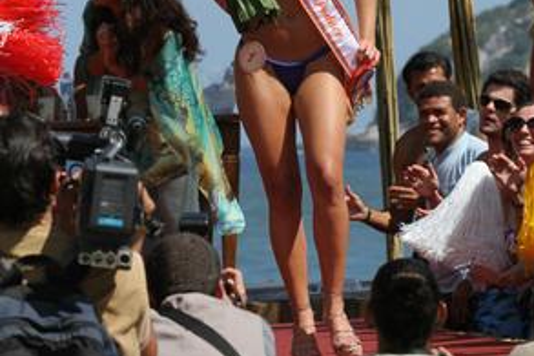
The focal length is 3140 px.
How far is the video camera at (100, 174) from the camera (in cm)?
654.8
